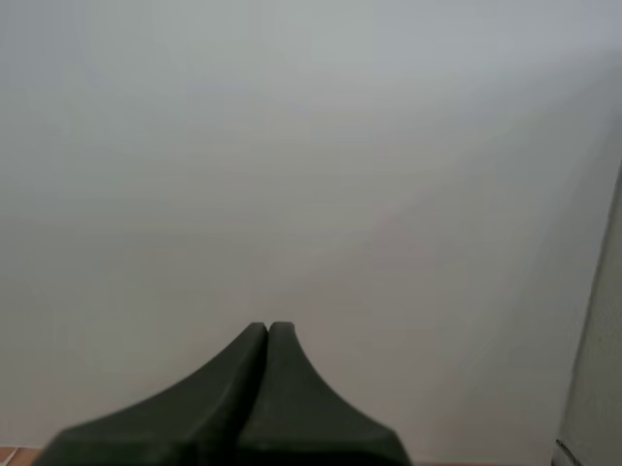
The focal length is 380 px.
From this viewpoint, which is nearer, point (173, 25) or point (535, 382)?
point (173, 25)

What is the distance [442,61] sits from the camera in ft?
1.57

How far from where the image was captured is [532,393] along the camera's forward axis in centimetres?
57.7

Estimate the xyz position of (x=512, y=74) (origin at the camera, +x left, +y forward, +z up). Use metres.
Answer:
(-0.258, 0.483, 0.211)

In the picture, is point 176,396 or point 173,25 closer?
point 176,396

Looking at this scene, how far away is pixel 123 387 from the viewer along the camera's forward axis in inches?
22.84

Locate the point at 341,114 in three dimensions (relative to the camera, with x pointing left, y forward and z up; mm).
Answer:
(-37, 489, 160)

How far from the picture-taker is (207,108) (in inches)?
19.11

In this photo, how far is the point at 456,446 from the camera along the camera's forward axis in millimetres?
601

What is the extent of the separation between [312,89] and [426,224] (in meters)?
0.24

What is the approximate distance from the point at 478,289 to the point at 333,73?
1.183 ft

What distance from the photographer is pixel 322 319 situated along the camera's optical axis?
0.55 metres

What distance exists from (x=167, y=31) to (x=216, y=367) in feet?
1.66

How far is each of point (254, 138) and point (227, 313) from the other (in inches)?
9.83

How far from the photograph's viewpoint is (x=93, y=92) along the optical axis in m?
0.48

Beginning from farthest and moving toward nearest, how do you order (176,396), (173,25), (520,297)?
(520,297)
(173,25)
(176,396)

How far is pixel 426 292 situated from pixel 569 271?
20.7cm

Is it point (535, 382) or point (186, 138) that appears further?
point (535, 382)

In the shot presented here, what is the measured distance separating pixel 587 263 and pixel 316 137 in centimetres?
42.4

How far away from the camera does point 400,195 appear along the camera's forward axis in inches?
20.15

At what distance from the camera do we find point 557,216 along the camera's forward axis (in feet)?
1.70

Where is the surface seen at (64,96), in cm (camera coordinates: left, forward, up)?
(32.0, 48.0, 18.1)

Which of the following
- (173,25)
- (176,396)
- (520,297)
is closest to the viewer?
(176,396)
